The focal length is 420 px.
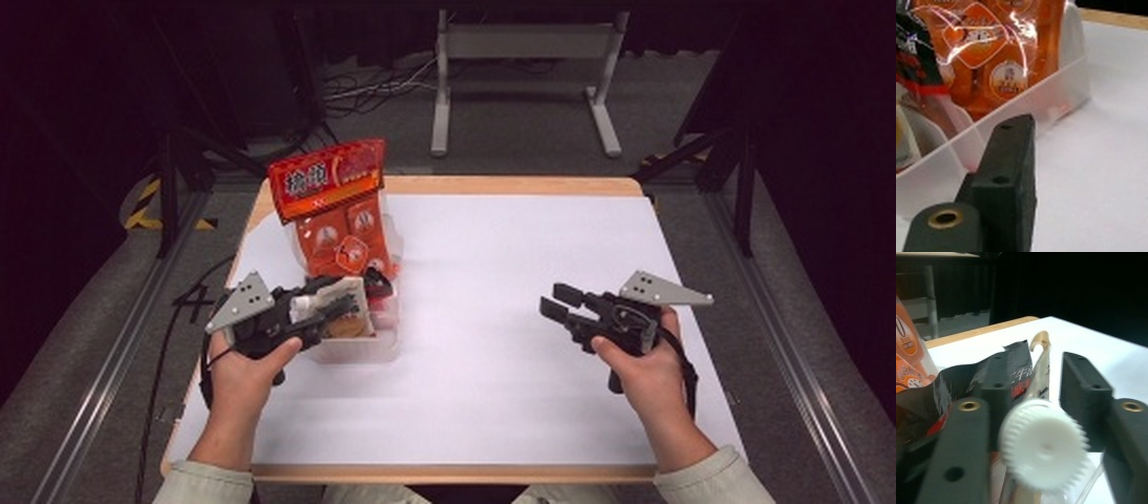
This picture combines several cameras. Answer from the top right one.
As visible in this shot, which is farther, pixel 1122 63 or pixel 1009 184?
pixel 1122 63

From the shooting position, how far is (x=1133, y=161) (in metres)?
0.321

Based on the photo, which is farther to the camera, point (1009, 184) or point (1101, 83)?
point (1101, 83)

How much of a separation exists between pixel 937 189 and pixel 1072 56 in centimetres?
17.6

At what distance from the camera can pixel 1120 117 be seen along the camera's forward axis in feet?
1.226

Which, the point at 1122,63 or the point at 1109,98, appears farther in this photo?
the point at 1122,63

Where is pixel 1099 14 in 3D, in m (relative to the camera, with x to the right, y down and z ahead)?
(0.124, -0.179, 0.652)

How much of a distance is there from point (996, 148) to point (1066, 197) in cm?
23.1

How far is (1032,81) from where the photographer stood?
0.387 m

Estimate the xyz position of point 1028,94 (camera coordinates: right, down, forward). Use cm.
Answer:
(0.6, -2.7, 35.0)

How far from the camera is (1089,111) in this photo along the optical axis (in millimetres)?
396

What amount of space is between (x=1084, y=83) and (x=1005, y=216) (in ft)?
1.091

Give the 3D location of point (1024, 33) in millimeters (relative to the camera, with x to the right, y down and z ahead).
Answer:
(3, -86, 383)

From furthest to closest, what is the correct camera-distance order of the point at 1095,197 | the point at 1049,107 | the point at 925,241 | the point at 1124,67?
the point at 1124,67 > the point at 1049,107 > the point at 1095,197 > the point at 925,241

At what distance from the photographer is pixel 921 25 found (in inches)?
12.08

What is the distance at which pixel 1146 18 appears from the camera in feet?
1.941

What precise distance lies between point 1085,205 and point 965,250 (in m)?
0.246

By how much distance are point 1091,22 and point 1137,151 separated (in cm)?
34.6

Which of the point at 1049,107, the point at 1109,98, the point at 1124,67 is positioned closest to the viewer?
the point at 1049,107

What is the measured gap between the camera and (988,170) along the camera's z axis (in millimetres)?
77

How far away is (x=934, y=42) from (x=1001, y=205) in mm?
340

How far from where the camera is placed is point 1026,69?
0.386m

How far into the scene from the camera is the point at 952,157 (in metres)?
0.324
